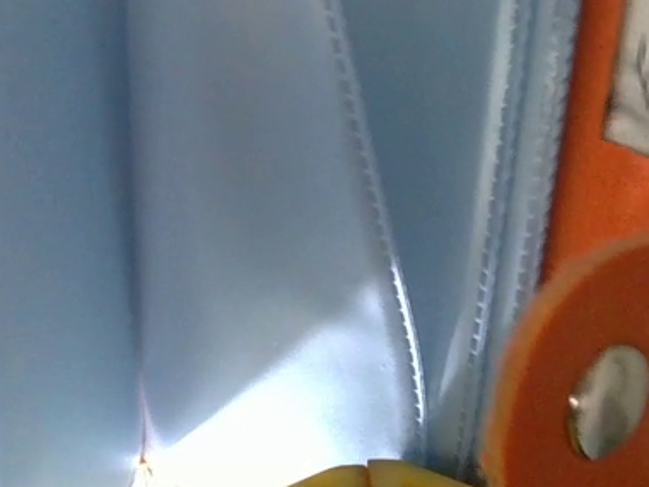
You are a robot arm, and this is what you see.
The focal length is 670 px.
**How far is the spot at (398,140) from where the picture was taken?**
8.9cm

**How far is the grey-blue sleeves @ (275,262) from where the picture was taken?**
9.9cm

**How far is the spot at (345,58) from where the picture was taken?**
8.6cm

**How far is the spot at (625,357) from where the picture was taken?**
6.2cm

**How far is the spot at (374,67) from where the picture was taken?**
9.0cm

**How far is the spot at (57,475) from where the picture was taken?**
10.3cm

